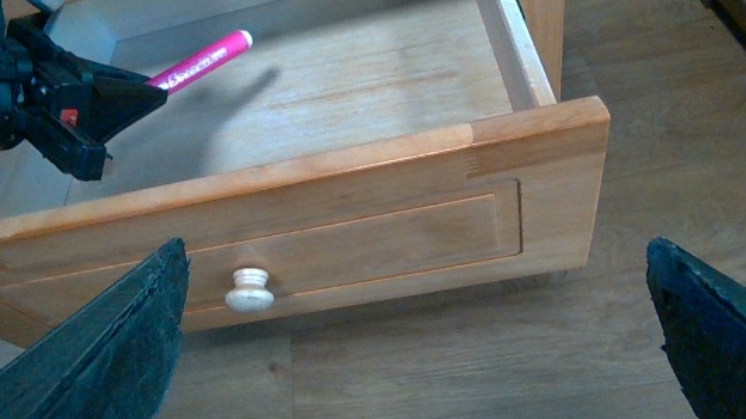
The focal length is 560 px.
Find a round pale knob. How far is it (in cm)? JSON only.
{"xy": [249, 287], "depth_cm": 28.8}
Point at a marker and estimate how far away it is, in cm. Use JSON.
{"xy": [208, 58], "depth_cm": 40.9}
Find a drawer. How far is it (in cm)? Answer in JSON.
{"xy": [374, 207], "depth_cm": 25.6}
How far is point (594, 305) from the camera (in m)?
0.58
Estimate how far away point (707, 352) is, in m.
0.08
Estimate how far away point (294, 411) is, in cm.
59.1
